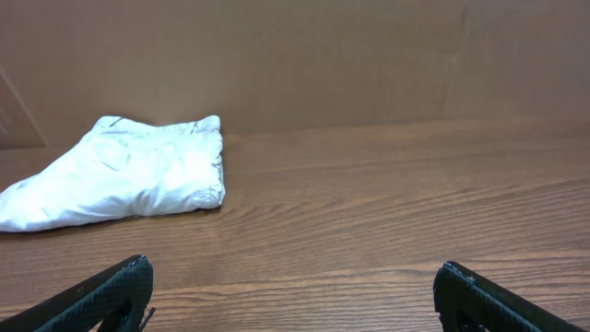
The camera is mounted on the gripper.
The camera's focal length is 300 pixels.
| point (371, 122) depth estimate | 62.3 cm |
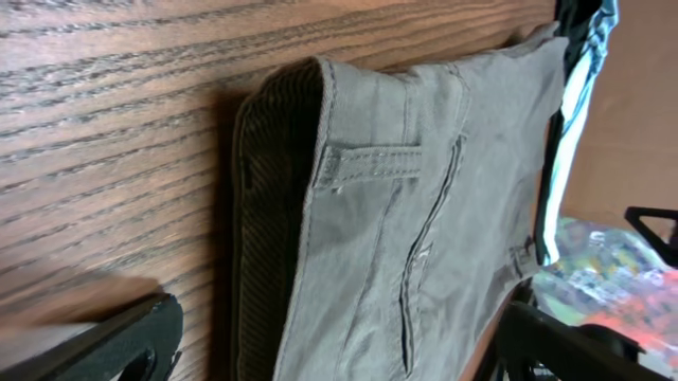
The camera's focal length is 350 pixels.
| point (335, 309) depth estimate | 11.3 cm |
